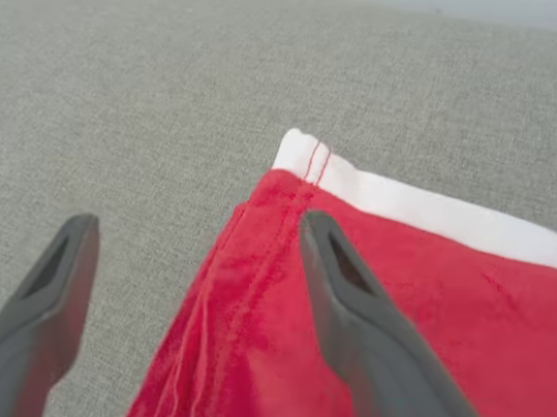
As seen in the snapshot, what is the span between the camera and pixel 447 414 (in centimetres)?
6.7

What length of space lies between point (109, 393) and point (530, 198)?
18.8 cm

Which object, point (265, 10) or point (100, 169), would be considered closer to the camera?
point (100, 169)

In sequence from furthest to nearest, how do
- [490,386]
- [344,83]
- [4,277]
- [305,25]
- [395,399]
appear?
[305,25]
[344,83]
[4,277]
[490,386]
[395,399]

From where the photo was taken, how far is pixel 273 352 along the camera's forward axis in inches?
5.66

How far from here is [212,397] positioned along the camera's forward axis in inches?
5.50

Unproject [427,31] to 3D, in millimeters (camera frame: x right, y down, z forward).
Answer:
(86, -104, 306)

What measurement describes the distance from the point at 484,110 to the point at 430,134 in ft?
0.104

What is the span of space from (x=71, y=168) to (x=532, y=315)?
21.1cm

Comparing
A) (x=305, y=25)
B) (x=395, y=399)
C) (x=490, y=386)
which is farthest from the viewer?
(x=305, y=25)

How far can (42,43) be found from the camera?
0.325 m

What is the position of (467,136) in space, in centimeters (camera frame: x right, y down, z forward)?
(8.7, -3.4, 24.7)

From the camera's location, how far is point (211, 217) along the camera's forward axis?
0.226m

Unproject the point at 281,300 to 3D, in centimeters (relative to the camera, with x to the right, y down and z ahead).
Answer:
(0.1, 2.8, 15.3)

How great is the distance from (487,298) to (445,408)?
0.088 m

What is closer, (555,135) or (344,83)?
(555,135)

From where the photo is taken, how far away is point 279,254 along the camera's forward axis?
0.530ft

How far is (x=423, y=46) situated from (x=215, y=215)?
0.525ft

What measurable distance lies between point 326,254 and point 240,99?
0.629 feet

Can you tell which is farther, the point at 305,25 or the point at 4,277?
the point at 305,25

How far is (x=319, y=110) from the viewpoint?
0.264 m

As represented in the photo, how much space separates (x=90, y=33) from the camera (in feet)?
1.079

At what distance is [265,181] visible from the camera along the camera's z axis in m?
0.177
